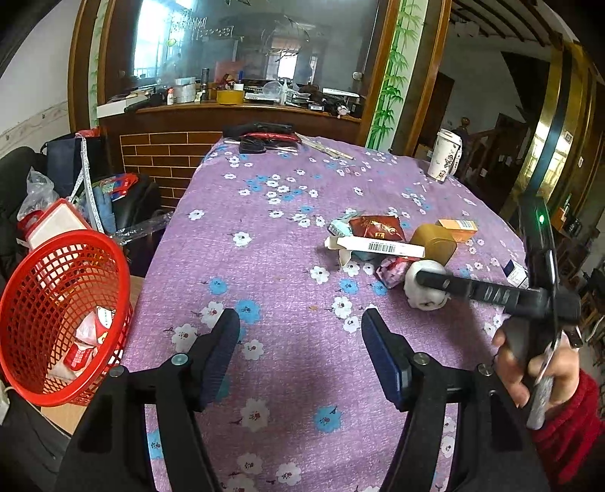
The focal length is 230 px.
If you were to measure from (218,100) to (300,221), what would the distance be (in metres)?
0.699

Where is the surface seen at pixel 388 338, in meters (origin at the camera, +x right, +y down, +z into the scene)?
(0.034, 0.034, 0.081)

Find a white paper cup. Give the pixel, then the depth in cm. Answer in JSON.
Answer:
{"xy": [446, 159], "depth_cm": 61.2}

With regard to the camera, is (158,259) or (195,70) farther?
(195,70)

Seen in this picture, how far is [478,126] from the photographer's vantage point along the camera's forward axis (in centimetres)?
315.7

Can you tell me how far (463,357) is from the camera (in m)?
0.198

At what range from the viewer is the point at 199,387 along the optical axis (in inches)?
2.47

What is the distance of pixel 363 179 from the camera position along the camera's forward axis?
0.505m

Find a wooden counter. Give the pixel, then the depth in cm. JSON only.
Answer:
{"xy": [235, 114], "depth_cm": 72.3}

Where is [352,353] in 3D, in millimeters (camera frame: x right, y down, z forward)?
(47, 93, 195)

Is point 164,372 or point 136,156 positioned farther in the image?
point 136,156

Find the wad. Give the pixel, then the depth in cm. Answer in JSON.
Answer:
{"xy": [427, 299], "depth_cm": 22.0}

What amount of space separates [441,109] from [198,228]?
5.181 metres

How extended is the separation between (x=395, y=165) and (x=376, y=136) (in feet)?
1.522

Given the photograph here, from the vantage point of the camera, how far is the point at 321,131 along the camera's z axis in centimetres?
82.6

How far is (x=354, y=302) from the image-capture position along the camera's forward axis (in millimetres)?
241

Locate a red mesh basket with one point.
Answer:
(57, 314)

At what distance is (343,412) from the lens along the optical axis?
0.151m

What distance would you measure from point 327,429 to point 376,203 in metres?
0.391

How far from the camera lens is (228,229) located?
29.2cm

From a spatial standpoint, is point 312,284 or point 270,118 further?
point 270,118
